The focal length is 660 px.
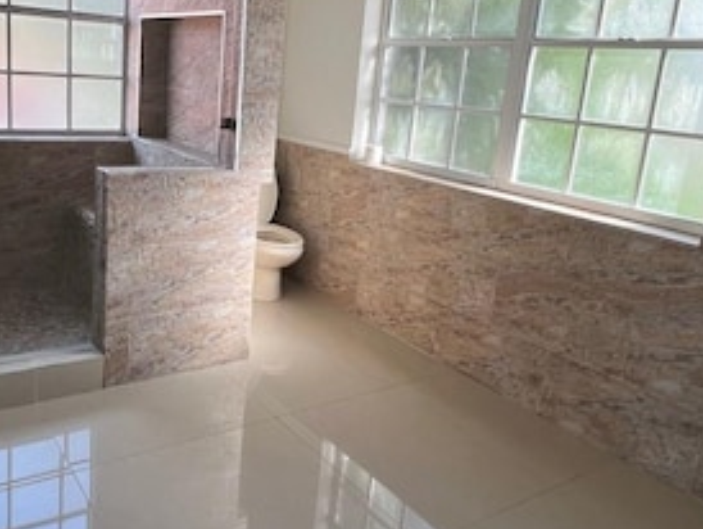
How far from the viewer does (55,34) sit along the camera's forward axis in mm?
3303

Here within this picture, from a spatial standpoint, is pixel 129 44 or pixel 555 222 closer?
pixel 555 222

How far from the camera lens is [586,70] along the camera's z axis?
2774 millimetres

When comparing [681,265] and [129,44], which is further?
[129,44]

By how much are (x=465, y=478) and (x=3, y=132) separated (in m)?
2.81

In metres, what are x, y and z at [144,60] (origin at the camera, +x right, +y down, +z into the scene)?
(-1.17, -1.15, 3.46)

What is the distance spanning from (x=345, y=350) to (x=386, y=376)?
12.3 inches

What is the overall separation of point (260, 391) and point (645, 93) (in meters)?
1.96

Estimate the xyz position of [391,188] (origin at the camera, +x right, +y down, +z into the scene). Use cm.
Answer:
(18, -42, 353)

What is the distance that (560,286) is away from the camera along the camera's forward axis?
2853mm

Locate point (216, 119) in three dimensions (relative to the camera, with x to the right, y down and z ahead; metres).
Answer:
(-0.65, -0.69, 2.99)

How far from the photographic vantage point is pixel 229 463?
238 centimetres

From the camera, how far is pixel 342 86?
3721 millimetres

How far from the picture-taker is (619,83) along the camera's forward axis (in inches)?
106

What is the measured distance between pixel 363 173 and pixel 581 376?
154 centimetres

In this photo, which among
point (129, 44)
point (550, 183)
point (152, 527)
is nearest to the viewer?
point (152, 527)

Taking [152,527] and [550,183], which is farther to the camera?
[550,183]

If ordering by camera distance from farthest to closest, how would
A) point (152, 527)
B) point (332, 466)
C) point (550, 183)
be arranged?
point (550, 183), point (332, 466), point (152, 527)

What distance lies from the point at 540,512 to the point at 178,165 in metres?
2.04

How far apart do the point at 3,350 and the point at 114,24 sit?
75.5 inches

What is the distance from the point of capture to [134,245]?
268cm

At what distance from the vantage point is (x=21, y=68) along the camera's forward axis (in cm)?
325

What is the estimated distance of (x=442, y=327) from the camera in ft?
11.1
